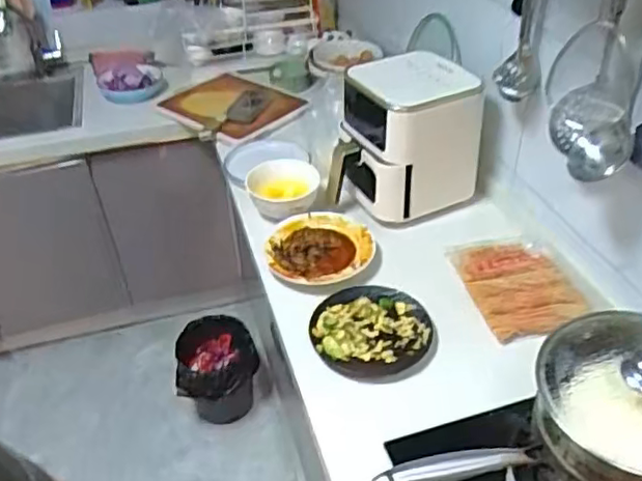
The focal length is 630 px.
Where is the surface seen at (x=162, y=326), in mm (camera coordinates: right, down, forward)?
(-616, 332, 2448)

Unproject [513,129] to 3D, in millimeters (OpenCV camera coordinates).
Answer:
(448, -259, 1464)

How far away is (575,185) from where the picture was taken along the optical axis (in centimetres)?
122.2

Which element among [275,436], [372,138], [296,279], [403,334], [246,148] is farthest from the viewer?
[275,436]

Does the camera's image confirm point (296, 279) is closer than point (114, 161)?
Yes

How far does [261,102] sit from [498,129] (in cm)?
84.6

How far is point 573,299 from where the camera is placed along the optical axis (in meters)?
1.171

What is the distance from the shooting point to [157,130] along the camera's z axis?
2070 millimetres

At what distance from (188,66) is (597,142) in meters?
1.745

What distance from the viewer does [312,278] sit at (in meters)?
1.267

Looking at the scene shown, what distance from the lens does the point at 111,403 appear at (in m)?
2.331

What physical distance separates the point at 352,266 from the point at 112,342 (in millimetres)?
1506

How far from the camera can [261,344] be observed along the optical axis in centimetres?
215.7

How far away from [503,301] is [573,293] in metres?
0.134

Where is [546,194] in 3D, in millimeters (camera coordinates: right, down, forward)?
(480, -98, 1344)

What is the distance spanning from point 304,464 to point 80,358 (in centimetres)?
101.6

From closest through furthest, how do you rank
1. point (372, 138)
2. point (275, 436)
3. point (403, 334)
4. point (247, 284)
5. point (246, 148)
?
point (403, 334), point (372, 138), point (246, 148), point (275, 436), point (247, 284)

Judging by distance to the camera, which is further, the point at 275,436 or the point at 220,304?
the point at 220,304

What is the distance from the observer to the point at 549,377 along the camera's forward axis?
0.753 m

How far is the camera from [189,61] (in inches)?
91.78

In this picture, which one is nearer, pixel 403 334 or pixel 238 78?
pixel 403 334

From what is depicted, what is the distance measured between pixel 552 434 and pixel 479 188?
88.2cm

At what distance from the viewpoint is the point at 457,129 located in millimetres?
1318
